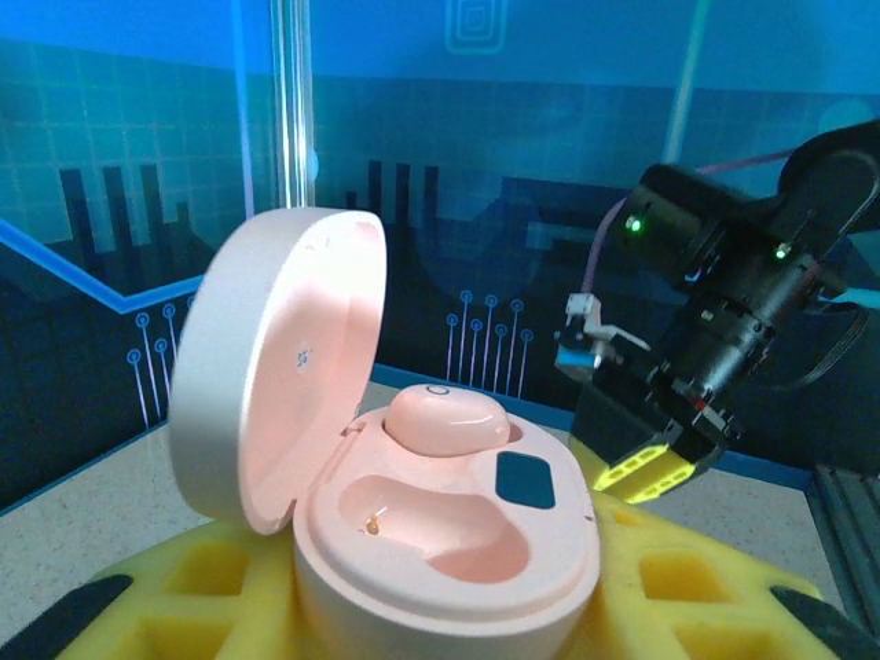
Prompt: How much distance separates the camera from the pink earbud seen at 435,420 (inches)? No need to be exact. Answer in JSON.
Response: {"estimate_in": 3}

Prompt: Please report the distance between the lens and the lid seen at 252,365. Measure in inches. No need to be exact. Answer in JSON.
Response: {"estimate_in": 2}

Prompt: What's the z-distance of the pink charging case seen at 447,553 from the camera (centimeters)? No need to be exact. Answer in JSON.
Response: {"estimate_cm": 7}

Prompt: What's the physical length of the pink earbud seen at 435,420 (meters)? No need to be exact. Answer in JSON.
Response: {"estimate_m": 0.02}

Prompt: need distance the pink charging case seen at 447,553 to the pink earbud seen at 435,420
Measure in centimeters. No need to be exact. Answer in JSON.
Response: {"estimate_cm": 2}

